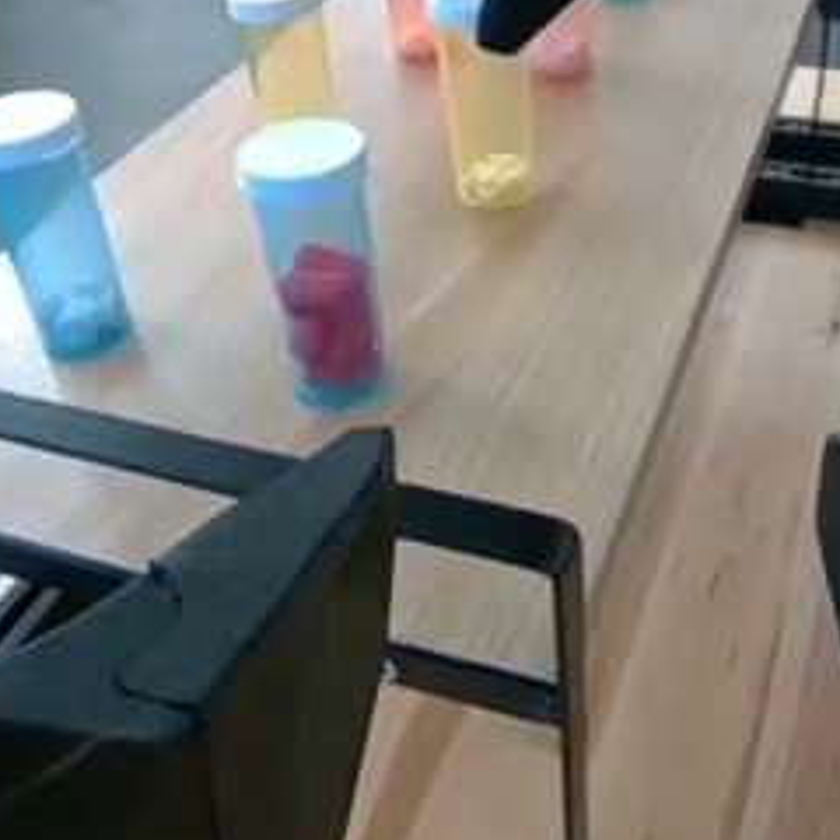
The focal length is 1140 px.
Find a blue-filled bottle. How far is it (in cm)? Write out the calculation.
Pixel: (47, 225)
Opposite edges: (10, 97), (76, 359)
Apparent size = √((76 − 10)² + (359 − 97)²) = 270 px
Physical size ≈ 6.4 cm
Depth = focal length × physical size ÷ apparent size = 1140 × 6.4 ÷ 270 = 27.0 cm
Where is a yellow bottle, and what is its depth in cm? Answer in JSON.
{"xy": [488, 124], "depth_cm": 30.9}
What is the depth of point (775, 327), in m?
0.50
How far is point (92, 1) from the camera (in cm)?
311.7
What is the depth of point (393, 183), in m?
0.34
